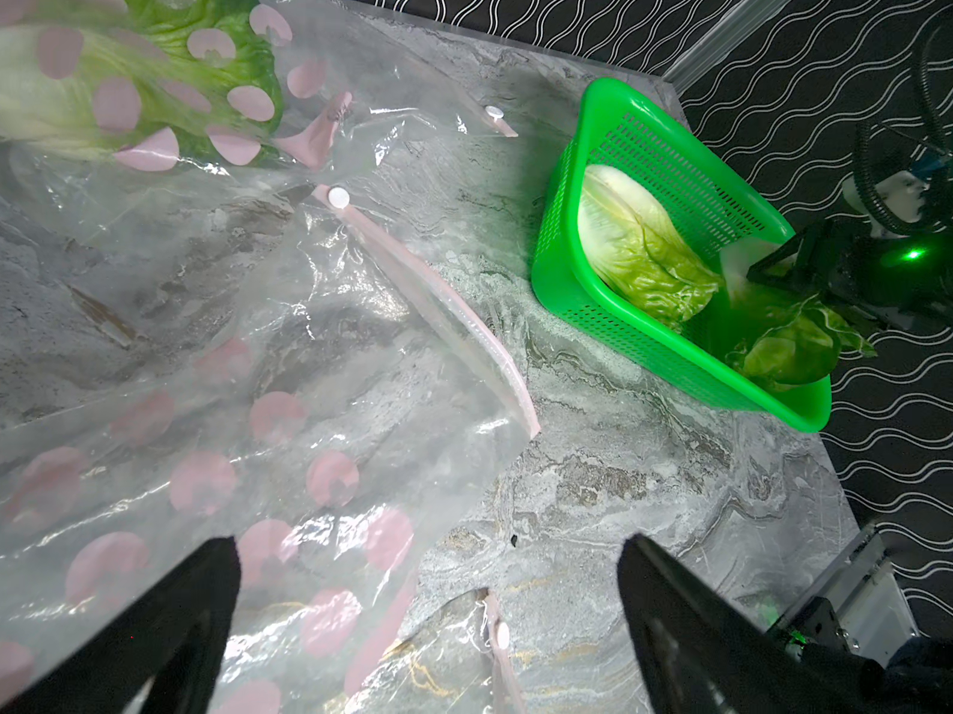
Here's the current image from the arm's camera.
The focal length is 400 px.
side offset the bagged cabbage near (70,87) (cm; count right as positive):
-18
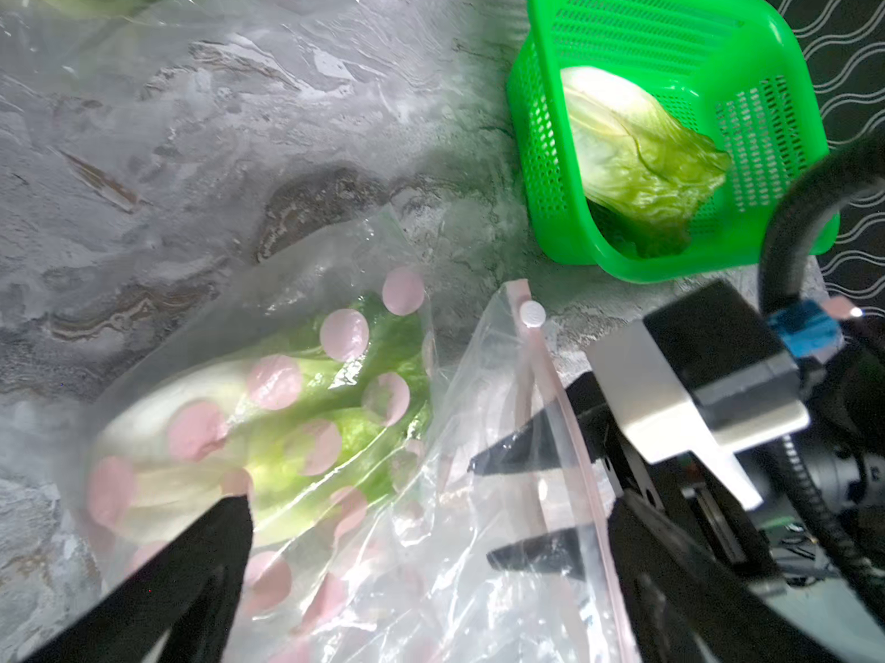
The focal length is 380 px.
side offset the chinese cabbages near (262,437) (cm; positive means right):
-10
